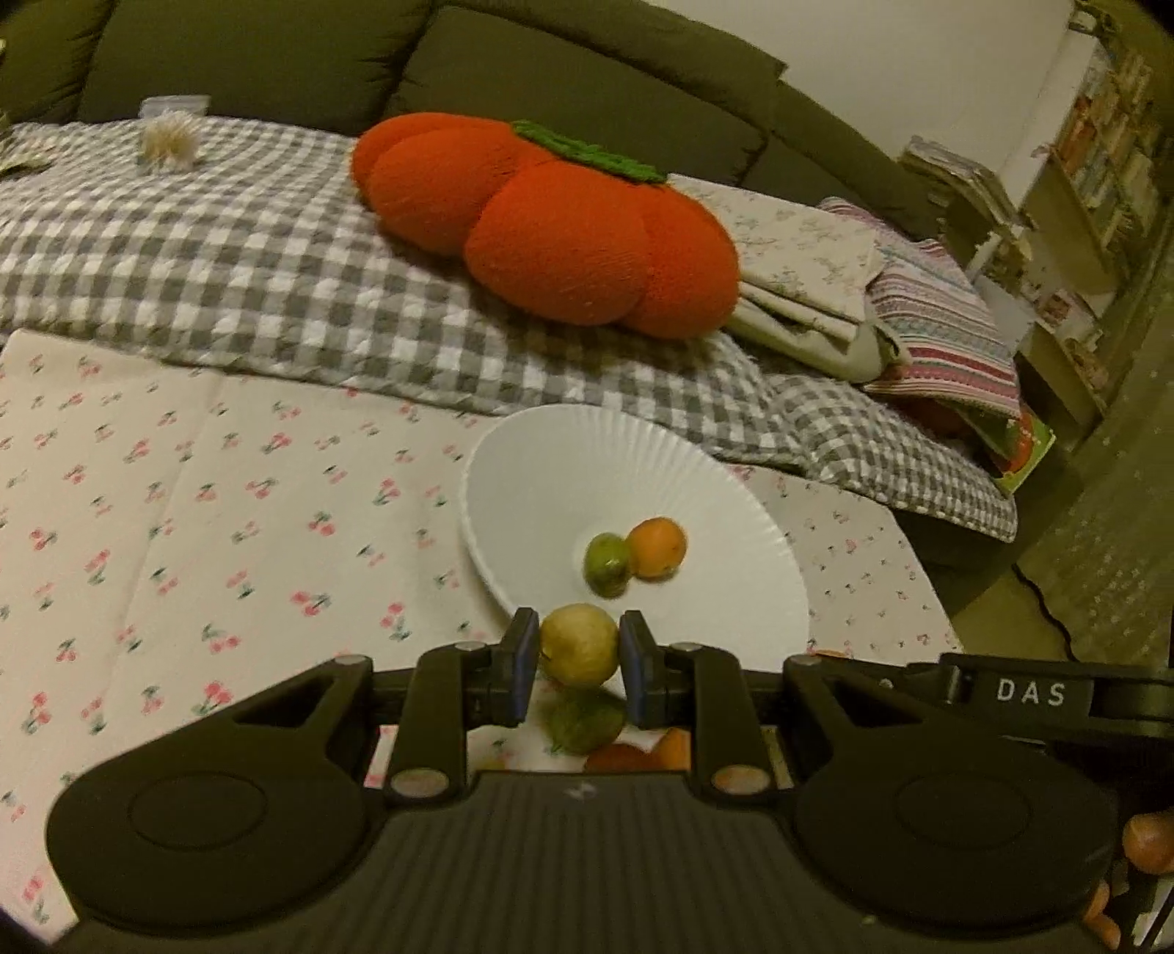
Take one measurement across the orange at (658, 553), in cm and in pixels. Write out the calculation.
Actual span: about 3.5 cm
Edge pixels: (653, 517), (662, 578)
Span in the image = sqrt((662 - 653)^2 + (578 - 517)^2) = 62 px
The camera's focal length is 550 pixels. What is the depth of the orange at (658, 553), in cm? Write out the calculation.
Depth = focal length * actual span / span in the image = 550 * 3.5 / 62 = 31.0 cm
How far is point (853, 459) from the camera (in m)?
0.51
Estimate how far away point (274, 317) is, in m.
0.29
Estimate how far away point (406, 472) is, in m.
0.30
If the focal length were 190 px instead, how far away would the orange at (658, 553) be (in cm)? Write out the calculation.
Depth = focal length * actual span / span in the image = 190 * 3.5 / 62 = 10.7 cm
